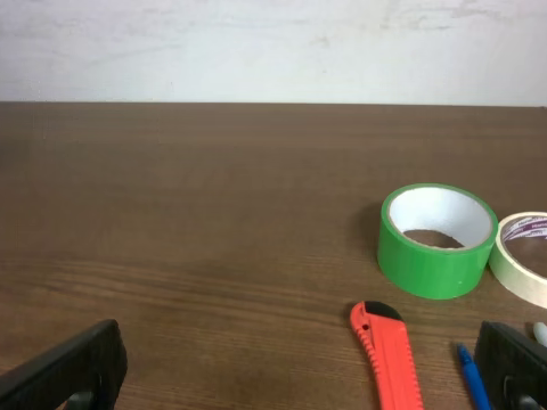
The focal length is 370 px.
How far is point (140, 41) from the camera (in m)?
0.600
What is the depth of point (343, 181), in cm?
42.9
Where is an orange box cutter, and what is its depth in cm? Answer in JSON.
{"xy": [376, 320], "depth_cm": 26.1}
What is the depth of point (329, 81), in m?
0.591
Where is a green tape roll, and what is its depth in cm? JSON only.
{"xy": [437, 272], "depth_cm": 27.3}
